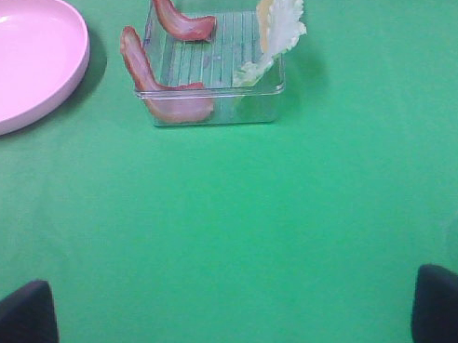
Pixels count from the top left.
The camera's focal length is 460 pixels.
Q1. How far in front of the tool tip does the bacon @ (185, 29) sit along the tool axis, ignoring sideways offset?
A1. 43.1 cm.

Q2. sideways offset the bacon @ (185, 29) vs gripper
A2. Left: 3.5 cm.

